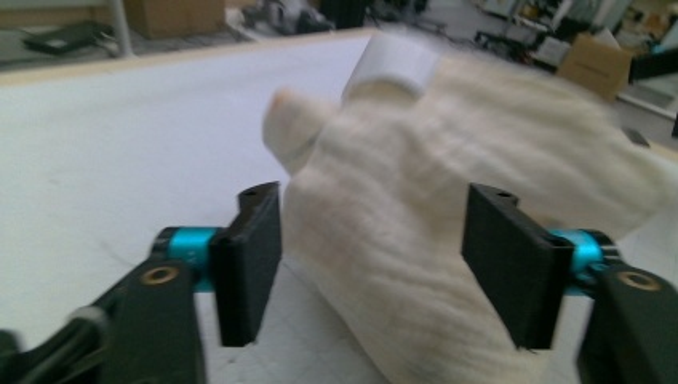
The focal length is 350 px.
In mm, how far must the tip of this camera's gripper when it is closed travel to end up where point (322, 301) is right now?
75

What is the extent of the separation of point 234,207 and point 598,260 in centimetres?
18.1

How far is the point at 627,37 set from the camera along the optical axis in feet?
11.073

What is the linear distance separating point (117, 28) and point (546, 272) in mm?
1988

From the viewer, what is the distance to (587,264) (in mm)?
71

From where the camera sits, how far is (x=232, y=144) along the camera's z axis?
0.257 m

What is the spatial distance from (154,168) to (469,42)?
360.6 cm

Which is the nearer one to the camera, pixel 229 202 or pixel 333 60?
pixel 229 202

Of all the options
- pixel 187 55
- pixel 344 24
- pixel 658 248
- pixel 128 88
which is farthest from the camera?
pixel 344 24

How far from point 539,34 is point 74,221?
3.895 metres

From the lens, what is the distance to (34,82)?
0.277 metres

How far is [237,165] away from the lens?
24.0 centimetres

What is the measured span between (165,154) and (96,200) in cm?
5.5

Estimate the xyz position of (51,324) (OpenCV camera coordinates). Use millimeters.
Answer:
(-118, 54, 141)

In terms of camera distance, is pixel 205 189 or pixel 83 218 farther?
pixel 205 189

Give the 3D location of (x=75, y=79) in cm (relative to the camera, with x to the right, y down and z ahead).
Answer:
(-22.4, -9.6, 29.2)

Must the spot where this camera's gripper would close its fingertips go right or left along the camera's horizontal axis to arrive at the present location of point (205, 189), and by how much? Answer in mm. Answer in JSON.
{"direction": "left", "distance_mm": 93}

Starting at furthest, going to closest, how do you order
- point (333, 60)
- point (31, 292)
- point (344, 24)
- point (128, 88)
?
point (344, 24) > point (333, 60) > point (128, 88) > point (31, 292)

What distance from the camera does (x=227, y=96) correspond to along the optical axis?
31.3 centimetres

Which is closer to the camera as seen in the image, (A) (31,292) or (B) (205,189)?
(A) (31,292)

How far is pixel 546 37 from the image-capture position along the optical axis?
3.047m

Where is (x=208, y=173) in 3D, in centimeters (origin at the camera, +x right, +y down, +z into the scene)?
(-8.6, -1.2, 22.9)

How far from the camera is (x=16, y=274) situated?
0.154m

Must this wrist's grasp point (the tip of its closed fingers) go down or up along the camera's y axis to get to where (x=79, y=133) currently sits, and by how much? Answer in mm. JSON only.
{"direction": "up", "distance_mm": 48}

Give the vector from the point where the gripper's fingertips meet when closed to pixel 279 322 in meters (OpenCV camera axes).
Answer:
(-0.037, 0.052, 0.045)

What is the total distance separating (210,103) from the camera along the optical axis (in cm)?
29.9

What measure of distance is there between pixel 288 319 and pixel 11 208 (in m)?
0.158
